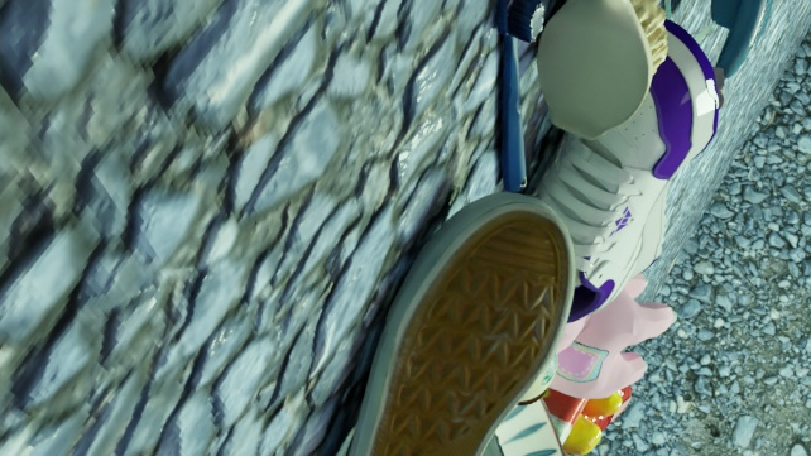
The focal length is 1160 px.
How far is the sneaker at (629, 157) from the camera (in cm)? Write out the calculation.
Opposite edges: (702, 49), (568, 319)
True span parallel to the image plane ≈ 18.7 cm
Span in pixels = √((702 - 568)² + (319 - 49)²) = 301 px
Depth = focal length × true span / span in pixels = 1160 × 18.7 / 301 = 72.1 cm
